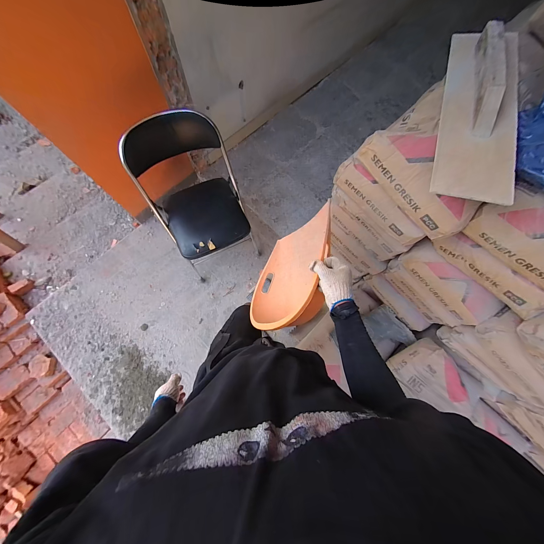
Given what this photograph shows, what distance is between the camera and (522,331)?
2.243 ft

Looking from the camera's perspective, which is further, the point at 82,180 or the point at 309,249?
the point at 82,180

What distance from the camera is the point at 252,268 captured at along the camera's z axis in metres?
1.639

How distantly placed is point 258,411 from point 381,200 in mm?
740

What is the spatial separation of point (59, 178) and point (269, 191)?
1847mm

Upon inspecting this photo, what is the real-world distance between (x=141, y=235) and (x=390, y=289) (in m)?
1.665

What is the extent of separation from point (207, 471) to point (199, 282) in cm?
146.5

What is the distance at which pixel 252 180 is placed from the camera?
1.779 meters

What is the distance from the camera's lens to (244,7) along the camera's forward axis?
1183 mm

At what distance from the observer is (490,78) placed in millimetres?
526

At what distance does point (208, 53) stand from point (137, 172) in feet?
2.431

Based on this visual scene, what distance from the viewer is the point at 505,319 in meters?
0.781

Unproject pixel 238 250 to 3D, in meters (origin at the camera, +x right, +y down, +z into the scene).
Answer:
(-0.238, -0.156, 1.657)

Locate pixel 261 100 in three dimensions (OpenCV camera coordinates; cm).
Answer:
(-8.0, -127.8, 172.1)

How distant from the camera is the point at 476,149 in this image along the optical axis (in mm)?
524

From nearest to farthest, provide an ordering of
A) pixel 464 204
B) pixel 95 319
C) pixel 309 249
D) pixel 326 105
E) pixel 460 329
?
1. pixel 464 204
2. pixel 309 249
3. pixel 460 329
4. pixel 95 319
5. pixel 326 105

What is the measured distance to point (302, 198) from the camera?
5.793ft

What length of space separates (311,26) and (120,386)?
308.5 cm

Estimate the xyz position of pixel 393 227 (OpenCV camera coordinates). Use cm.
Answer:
(41.3, -15.2, 78.4)

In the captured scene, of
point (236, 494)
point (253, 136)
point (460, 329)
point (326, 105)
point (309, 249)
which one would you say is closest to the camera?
point (236, 494)

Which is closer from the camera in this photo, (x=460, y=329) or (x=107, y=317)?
(x=460, y=329)

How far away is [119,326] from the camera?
152.1 centimetres
